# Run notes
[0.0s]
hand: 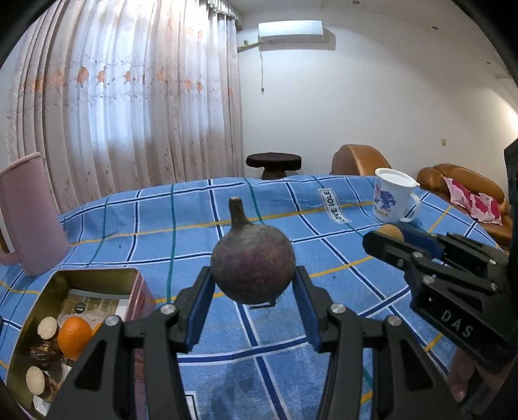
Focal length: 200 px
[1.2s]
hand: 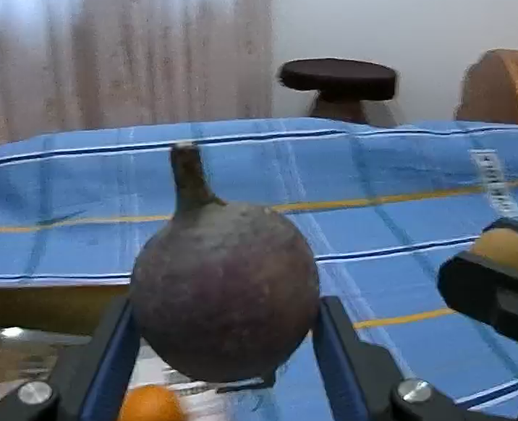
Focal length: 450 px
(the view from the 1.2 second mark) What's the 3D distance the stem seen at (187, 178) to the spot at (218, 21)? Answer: 2.088 m
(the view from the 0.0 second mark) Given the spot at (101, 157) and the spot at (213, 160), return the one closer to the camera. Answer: the spot at (101, 157)
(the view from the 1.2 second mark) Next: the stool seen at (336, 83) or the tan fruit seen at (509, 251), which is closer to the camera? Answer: the tan fruit
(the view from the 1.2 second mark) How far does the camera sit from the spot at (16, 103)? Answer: 1.088 m
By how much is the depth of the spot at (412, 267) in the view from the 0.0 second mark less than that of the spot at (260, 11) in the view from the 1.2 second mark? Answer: 2.235 m
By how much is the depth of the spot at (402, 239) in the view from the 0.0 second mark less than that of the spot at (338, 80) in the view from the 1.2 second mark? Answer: 1.864 m
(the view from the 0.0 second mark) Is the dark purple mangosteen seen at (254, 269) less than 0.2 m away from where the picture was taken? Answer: yes
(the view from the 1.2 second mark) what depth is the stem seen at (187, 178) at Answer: 0.105 m
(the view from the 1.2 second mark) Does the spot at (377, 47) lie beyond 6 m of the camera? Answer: no
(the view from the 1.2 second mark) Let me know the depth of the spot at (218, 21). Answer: 1.981 m
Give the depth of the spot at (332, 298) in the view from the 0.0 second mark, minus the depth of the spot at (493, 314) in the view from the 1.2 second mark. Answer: 0.087 m
